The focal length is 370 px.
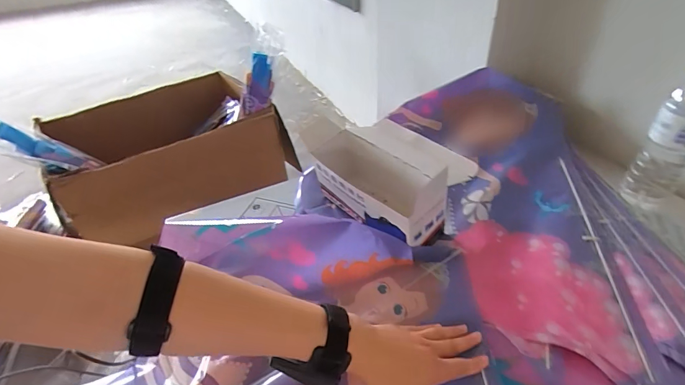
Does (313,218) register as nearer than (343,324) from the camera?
No

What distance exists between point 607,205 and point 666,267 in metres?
0.117

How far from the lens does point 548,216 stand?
1.837 ft

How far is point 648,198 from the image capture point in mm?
592

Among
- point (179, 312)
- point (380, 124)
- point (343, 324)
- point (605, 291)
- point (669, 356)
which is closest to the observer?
point (179, 312)

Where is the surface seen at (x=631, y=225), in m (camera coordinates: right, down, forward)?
(0.415, 0.047, 0.532)

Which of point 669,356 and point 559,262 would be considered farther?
point 559,262

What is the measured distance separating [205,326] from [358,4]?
1430mm

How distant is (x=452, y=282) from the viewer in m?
0.499

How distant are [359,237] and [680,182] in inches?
19.29

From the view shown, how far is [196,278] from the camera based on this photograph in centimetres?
29.4

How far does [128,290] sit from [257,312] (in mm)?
98

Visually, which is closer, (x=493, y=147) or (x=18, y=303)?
(x=18, y=303)

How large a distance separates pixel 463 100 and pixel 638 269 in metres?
0.456

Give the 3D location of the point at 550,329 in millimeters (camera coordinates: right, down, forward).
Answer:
(246, 162, 439)

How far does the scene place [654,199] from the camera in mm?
588

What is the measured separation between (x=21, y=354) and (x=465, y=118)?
1128 mm

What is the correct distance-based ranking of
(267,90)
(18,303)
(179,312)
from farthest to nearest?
(267,90) > (179,312) > (18,303)

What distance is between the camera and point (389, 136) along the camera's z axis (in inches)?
24.60

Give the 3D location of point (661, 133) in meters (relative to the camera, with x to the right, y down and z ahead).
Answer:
(0.455, -0.084, 0.530)

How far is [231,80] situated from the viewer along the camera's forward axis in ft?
4.391

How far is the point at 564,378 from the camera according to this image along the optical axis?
0.406 m

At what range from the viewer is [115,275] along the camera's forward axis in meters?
0.250
